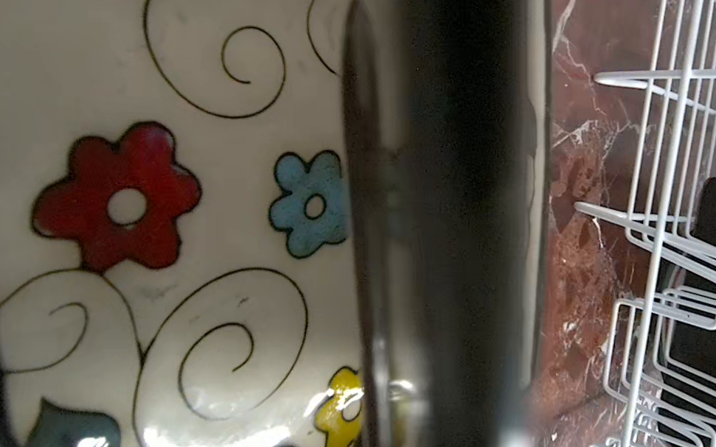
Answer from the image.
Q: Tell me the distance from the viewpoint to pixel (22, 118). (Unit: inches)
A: 5 inches
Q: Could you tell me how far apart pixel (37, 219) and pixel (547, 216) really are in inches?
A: 9 inches
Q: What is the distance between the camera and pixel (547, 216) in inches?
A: 11 inches
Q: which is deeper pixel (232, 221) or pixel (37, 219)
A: pixel (232, 221)
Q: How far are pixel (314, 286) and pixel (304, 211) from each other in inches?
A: 1 inch
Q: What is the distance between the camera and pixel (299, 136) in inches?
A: 7 inches
